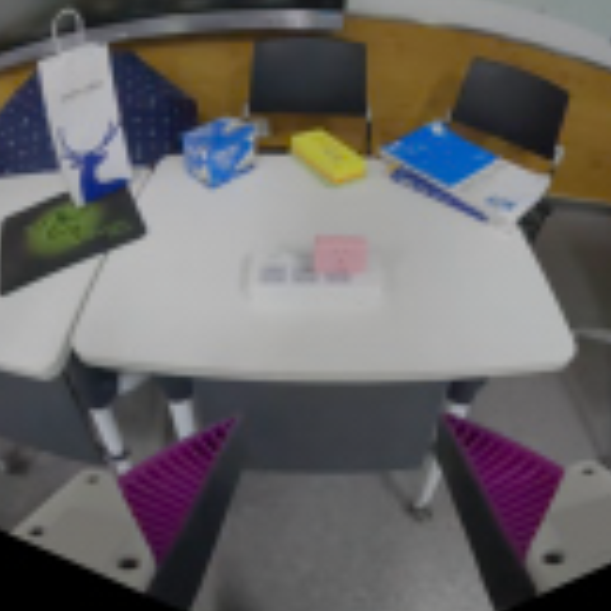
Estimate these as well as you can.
Q: So how far away from us is the spot at (561, 199) in this picture, in inches? A rough figure will do.
A: 80
Q: distance from camera to the upright sign at (77, 110), in inches? A rough figure will do.
A: 22
Q: What's the length of the vector from the blue box at (453, 166) to the spot at (561, 199), in inches? A rough figure will do.
A: 71
Q: Out of the blue box at (453, 166) and the spot at (491, 279), which one is the farther away?
A: blue box at (453, 166)
Q: Measure the spot at (359, 542) to the upright sign at (77, 110), straight line. (in inches) A rough figure will do.
A: 48
Q: Estimate the distance from the camera to the spot at (312, 16). (in inches) A rough figure will do.
A: 50
Q: does the spot at (242, 180) sit further than 60 in away from the lens
Yes or no?
A: no
Q: What's the depth of the spot at (237, 30) in this frame, in inches? A rough figure will do.
A: 55
